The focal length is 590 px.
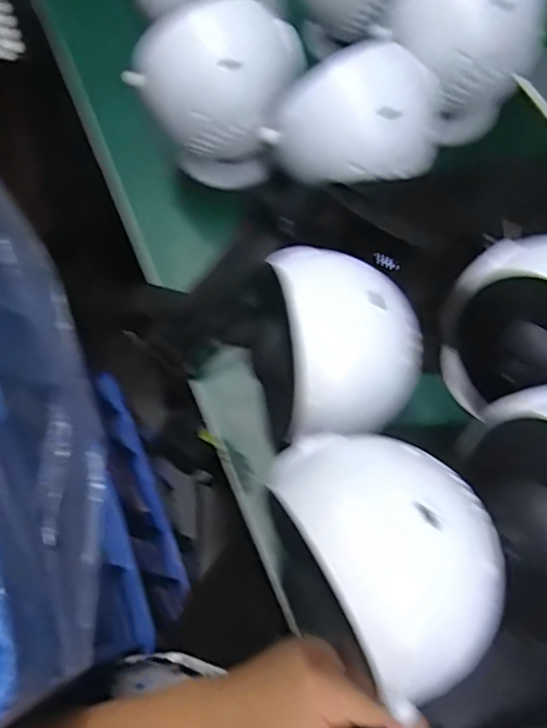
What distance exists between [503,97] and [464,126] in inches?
1.59

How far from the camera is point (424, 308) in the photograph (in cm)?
40.4

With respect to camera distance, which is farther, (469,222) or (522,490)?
(469,222)

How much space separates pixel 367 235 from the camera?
1.334 ft

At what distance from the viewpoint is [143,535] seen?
76.5 cm

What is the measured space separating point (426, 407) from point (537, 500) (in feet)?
0.47

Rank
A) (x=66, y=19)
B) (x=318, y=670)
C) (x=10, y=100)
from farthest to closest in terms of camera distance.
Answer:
(x=10, y=100) > (x=66, y=19) > (x=318, y=670)

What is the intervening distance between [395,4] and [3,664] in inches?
17.98

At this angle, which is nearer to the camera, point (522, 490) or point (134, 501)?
point (522, 490)

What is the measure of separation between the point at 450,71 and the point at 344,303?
0.22 metres

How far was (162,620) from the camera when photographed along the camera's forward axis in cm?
75.8

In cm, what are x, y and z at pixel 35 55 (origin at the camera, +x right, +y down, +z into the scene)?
(-23.1, -29.9, 56.6)

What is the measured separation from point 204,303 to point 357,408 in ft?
0.52

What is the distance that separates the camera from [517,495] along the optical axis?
259 millimetres

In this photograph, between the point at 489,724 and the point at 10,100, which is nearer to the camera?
the point at 489,724

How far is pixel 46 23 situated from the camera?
0.54 m

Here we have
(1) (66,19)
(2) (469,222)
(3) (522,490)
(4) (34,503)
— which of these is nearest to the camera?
(3) (522,490)

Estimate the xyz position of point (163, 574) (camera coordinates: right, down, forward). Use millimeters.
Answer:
(-144, 277, 769)

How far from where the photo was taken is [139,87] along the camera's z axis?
416mm

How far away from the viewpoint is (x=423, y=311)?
0.41 meters

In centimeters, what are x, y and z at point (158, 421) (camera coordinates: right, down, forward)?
(-21.1, 10.5, 107.3)

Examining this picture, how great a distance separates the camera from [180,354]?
16.16 inches

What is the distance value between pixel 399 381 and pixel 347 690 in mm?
154
